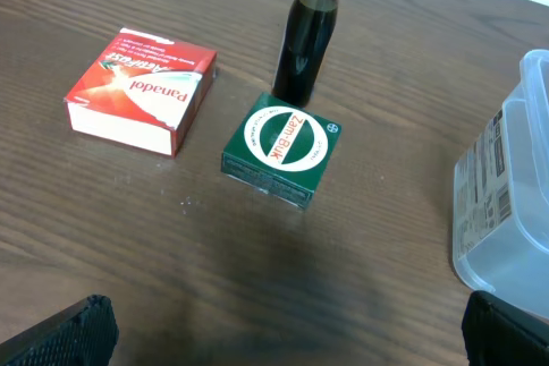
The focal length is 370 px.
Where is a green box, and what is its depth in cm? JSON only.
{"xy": [276, 154], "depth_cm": 23.4}
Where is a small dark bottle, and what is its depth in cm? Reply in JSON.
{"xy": [312, 18], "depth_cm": 23.7}
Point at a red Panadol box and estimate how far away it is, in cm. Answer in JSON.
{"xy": [135, 96], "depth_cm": 23.4}
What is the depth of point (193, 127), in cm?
26.5
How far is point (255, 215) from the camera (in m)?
0.234
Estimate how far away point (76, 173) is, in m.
0.226
